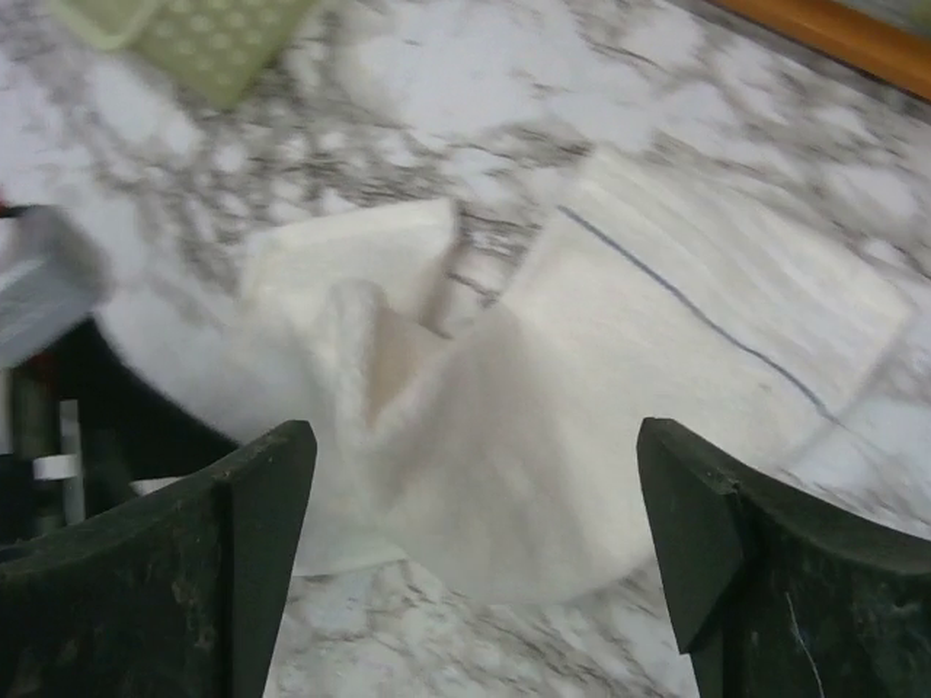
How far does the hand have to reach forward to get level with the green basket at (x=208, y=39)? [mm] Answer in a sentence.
The along-axis distance from the fingertips to the green basket at (x=208, y=39) works out to 265 mm.
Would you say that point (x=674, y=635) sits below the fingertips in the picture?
Yes.
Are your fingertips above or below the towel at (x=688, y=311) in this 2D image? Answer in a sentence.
In the 2D image, the fingertips are below the towel at (x=688, y=311).
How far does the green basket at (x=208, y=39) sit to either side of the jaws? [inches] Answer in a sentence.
To line the gripper up with the green basket at (x=208, y=39), it needs to move 5.9 in to the left.
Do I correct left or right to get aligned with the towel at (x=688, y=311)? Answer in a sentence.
Relative to my fingers, the towel at (x=688, y=311) is on my right.
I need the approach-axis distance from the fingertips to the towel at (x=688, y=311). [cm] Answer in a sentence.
The remaining forward travel before the fingers are even with the towel at (x=688, y=311) is 12.3 cm.
